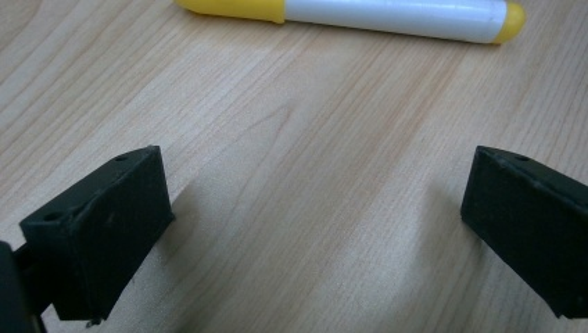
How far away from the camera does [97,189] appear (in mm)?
57

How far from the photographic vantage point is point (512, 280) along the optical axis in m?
0.088

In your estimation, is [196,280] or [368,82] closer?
[196,280]

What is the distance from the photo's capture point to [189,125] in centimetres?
10.6

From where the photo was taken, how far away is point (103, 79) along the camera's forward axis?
0.113 metres

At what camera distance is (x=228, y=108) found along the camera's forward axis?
109mm

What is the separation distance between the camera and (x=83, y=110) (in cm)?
10.8

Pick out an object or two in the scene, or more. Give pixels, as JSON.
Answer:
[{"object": "marker", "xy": [347, 11]}]

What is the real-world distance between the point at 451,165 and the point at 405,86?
1.34 inches

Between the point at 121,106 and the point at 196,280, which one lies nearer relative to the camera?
the point at 196,280

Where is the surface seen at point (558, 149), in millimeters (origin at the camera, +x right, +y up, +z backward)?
(92, 6, -104)

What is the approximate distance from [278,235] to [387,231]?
3.4 centimetres

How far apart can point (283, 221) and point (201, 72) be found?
6.5cm

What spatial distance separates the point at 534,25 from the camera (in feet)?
0.413

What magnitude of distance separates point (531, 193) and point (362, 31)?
90 mm

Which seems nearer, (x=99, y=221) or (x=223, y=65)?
(x=99, y=221)

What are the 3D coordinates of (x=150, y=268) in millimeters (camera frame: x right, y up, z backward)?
(-42, -30, -88)

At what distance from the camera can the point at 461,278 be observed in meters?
0.088
